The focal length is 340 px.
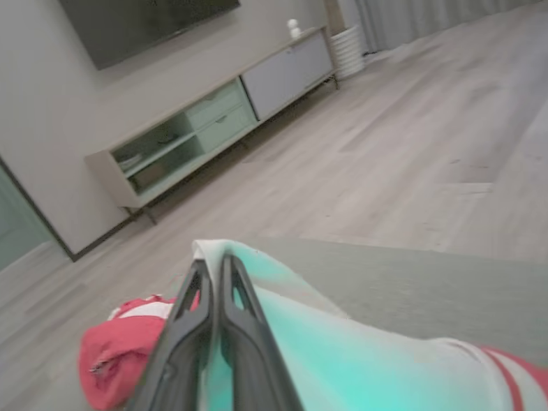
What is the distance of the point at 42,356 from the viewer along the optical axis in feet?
3.761

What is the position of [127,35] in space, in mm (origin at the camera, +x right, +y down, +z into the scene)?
(-861, -1003, 2003)

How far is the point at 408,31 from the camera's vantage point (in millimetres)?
3432

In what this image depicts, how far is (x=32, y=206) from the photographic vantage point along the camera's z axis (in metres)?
1.735

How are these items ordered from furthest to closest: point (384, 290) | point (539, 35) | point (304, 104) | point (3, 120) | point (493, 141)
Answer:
point (304, 104) → point (539, 35) → point (3, 120) → point (493, 141) → point (384, 290)

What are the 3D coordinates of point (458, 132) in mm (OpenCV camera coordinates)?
(686, -268, 1457)

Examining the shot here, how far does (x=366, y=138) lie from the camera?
1.781m

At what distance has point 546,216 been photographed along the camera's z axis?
89.4 centimetres

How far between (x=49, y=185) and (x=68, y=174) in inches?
4.89

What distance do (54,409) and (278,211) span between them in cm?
116.0

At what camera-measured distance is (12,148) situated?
167.1cm

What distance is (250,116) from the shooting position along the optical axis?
7.670 ft

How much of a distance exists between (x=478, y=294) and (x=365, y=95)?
7.697 ft

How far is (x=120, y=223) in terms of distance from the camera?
209.2 cm

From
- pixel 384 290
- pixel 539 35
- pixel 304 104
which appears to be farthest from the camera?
pixel 304 104

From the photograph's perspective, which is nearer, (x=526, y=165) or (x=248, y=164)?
(x=526, y=165)

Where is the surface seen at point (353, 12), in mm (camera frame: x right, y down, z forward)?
(724, -1811, 3575)

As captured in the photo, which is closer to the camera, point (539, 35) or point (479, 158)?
point (479, 158)

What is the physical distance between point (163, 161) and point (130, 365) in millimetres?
2015

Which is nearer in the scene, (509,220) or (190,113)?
(509,220)

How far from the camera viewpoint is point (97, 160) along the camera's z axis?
1814mm

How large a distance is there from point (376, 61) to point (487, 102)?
1.892 meters

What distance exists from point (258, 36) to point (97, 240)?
1.962m
